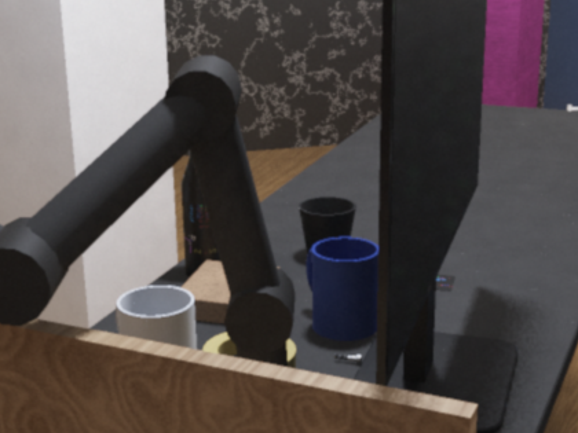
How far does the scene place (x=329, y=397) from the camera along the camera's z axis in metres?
0.77

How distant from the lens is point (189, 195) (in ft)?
4.86

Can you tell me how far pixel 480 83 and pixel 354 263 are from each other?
29.3 centimetres

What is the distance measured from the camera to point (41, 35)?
2.26 meters

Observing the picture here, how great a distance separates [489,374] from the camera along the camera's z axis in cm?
122.2

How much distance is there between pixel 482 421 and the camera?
1.12 meters

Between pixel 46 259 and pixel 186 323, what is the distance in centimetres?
39.2

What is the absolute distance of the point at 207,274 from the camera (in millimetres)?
1457

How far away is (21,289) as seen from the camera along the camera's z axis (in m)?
0.80

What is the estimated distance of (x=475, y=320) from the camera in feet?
4.53

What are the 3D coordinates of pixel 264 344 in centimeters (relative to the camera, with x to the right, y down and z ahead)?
(-2.4, 12.5, 102.6)

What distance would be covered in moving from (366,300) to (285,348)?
0.909ft

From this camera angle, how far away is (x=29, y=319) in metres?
0.81

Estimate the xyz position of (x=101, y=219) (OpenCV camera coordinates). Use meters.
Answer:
(-0.156, 0.002, 0.866)

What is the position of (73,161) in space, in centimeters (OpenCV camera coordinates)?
(-48.4, -12.4, 233.5)
